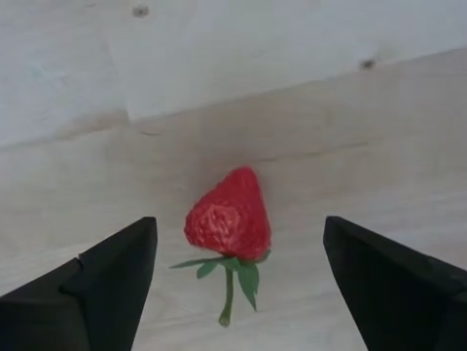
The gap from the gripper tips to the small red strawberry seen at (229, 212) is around 0.010 metres.
